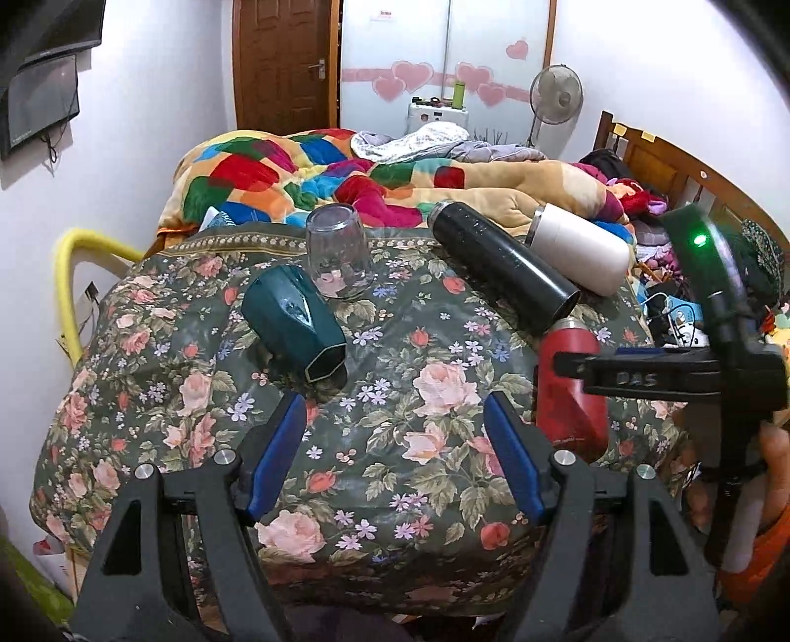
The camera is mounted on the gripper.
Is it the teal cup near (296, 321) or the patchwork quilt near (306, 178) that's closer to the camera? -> It's the teal cup.
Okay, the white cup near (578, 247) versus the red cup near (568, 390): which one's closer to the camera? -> The red cup is the nearer one.
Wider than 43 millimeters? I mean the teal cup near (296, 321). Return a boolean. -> True
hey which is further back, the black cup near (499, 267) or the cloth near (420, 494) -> Looks like the black cup.
